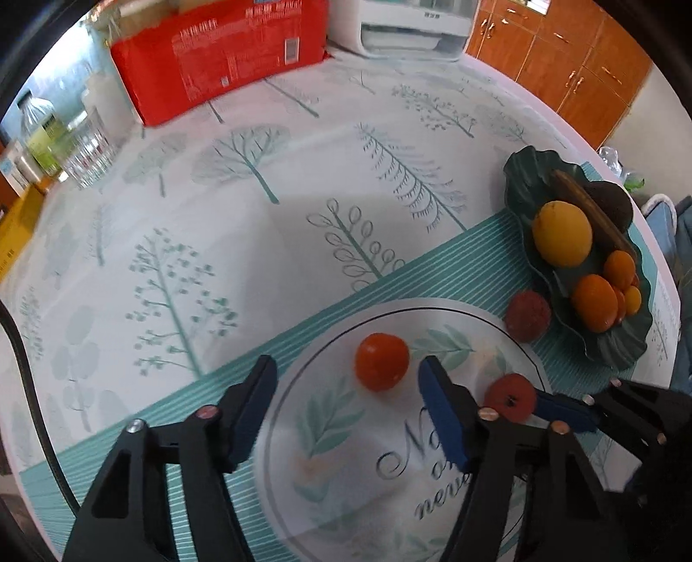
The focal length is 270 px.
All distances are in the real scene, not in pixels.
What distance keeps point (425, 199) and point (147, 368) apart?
237 mm

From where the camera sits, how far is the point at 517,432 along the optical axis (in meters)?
0.06

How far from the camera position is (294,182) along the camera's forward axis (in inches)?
7.61

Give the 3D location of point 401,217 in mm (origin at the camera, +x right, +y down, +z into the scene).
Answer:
(42, -55, 185)

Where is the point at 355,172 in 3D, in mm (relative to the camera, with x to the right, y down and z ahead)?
(9, -98, 199)

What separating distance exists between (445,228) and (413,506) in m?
0.19

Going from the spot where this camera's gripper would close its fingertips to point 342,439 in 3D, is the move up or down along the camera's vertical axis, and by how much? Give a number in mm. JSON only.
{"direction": "down", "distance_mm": 46}

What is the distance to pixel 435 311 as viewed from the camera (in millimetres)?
161

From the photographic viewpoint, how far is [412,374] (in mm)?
146

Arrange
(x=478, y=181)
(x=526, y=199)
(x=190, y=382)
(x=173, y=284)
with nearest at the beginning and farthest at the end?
(x=190, y=382)
(x=173, y=284)
(x=526, y=199)
(x=478, y=181)

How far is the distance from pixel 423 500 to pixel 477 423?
0.316 ft

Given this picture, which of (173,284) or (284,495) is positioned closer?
(284,495)

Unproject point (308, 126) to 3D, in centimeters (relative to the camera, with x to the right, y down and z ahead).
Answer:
(-3.5, -16.4, 22.3)

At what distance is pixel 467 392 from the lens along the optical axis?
84 millimetres

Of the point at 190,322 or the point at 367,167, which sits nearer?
the point at 190,322

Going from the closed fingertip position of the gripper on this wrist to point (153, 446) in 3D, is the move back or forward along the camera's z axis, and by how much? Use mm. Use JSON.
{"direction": "back", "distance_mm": 73}

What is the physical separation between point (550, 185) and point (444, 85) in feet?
0.73

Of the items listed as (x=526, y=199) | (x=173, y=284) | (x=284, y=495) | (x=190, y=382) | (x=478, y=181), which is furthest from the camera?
(x=478, y=181)

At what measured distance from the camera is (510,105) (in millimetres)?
291

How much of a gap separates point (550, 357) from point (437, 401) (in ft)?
0.44

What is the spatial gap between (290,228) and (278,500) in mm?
175

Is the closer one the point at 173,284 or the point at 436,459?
the point at 436,459

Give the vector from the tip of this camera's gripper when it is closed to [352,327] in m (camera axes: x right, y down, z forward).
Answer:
(0.005, -0.014, 0.024)

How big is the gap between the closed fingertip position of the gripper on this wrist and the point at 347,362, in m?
0.02

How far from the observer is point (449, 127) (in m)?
0.24

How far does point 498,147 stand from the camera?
23.3 cm

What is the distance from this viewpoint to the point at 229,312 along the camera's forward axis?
154 millimetres
